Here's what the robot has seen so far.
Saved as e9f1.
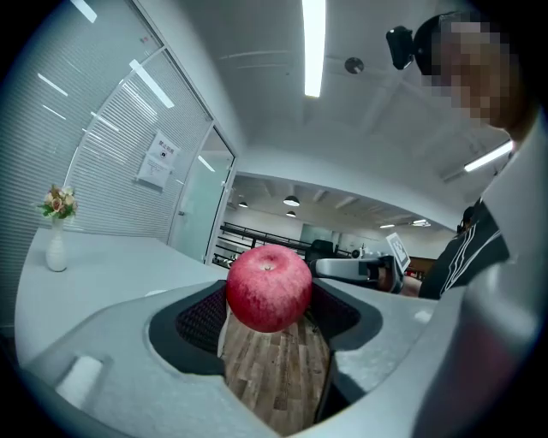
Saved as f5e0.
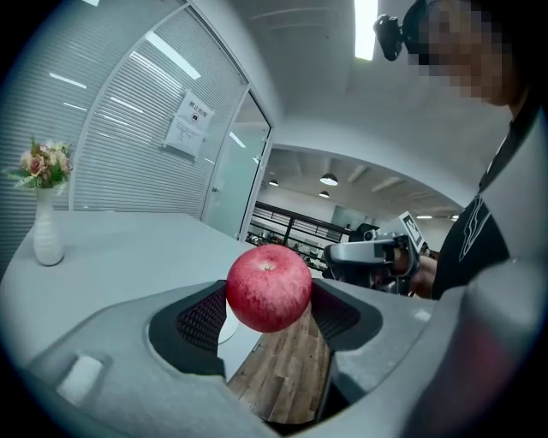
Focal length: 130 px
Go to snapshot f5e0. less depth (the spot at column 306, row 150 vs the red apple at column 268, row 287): The red apple at column 268, row 287.
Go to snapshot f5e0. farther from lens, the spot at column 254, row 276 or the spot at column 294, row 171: The spot at column 294, row 171.
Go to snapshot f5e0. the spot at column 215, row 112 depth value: 1.0 meters.
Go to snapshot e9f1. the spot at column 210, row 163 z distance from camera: 1.8 meters.
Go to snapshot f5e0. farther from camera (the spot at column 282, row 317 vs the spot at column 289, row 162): The spot at column 289, row 162.
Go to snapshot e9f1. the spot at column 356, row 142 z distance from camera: 2.3 meters.
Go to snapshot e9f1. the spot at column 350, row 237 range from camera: 5.2 meters.
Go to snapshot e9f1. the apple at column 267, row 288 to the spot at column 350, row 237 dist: 6.2 meters.
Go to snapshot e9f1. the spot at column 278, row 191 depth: 5.4 meters.
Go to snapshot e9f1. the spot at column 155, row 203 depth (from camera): 1.0 meters.
